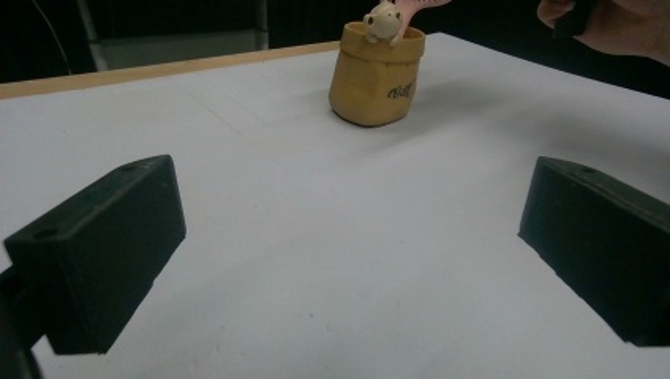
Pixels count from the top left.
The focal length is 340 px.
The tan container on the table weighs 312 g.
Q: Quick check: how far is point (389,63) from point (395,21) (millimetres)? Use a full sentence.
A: The actual distance between point (389,63) and point (395,21) is close to 35 millimetres.
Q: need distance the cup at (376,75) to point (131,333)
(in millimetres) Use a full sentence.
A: The vector from the cup at (376,75) to point (131,333) has a length of 248 millimetres.
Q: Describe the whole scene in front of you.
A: My two dark gripper jaws are open over a white tabletop, one on each side of the view. Toward the far edge of the table is a tan pot with dark writing on its side and a pale figure and something pink at its top. Part of a hand holding something dark is in the upper right, and the background is dark.
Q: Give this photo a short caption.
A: A tan pot with a small figure in it stands on a white table.
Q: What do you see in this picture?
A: I see a yellowish-brown container on a white tabletop, with a pale figure and something pink at its top, framed by my two dark gripper jaws.
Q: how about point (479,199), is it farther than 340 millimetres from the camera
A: no
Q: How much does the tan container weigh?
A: The tan container weighs 312 g.
